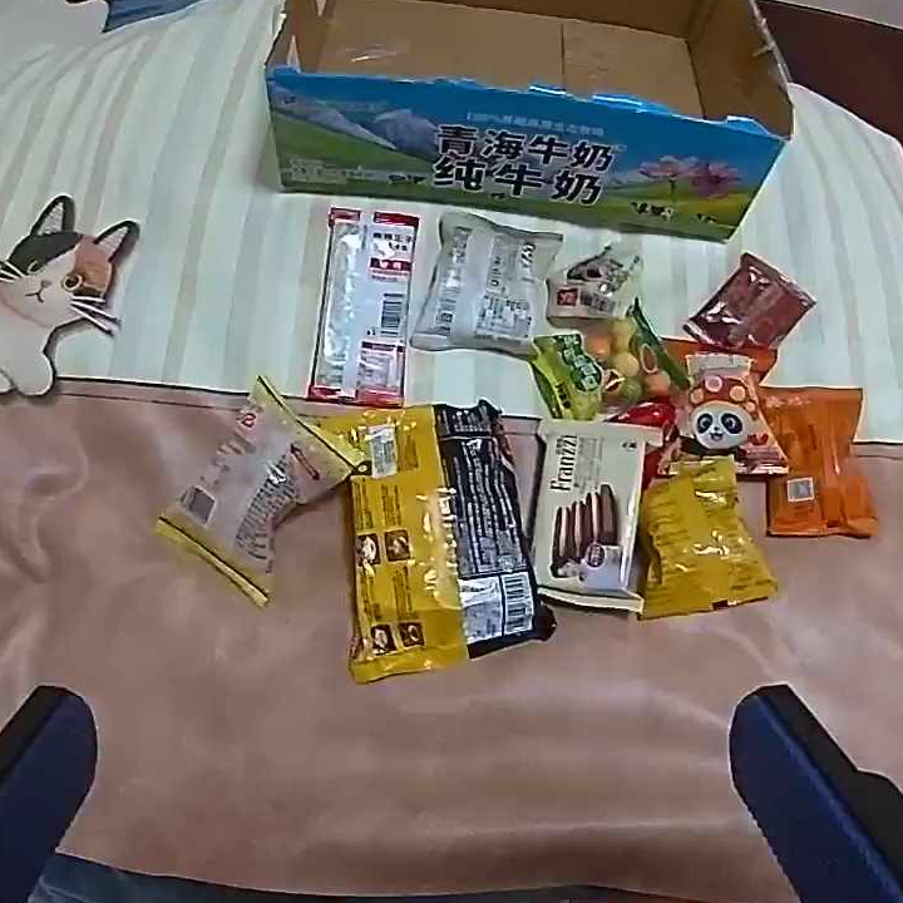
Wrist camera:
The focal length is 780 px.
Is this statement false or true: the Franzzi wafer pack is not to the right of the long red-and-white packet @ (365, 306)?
false
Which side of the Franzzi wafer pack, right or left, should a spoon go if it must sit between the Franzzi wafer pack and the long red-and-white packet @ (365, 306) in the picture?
left
